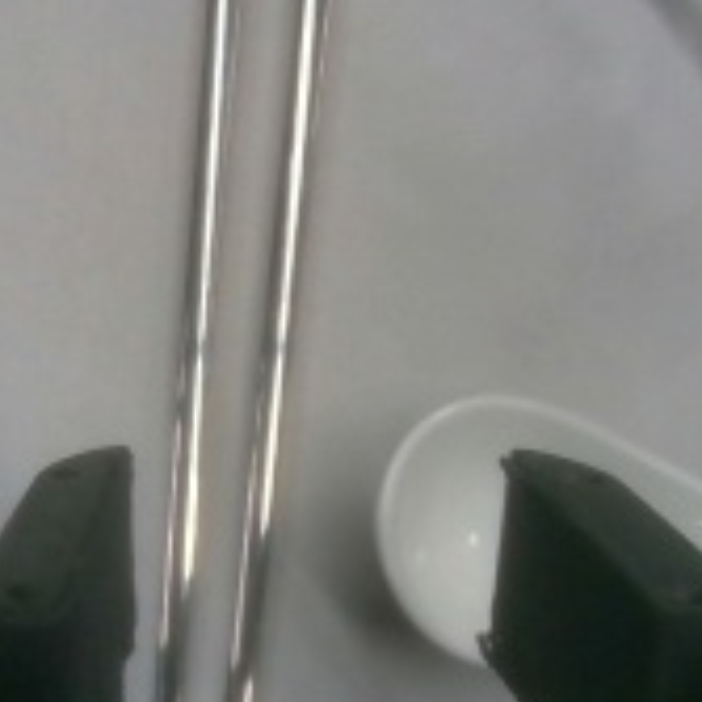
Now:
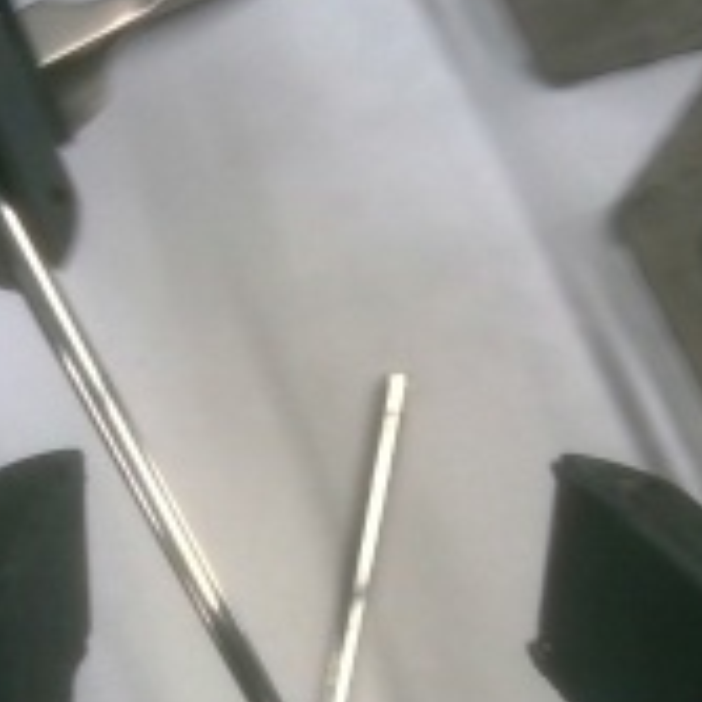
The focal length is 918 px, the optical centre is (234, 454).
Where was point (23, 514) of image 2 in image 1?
on the gripper
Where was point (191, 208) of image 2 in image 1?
out of view
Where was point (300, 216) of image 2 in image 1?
out of view
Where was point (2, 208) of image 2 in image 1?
out of view
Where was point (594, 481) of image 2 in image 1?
on the gripper
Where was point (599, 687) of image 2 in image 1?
on the gripper
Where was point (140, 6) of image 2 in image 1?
out of view
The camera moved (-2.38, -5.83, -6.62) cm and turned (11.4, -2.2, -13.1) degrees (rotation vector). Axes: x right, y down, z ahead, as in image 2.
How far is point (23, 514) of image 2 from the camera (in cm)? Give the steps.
Match in image 1: it moves with the camera, so can't triangulate
Estimated depth: about 8.5 cm
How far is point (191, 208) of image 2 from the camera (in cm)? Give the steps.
Match in image 1: out of view, so can't triangulate
Estimated depth: about 27.6 cm
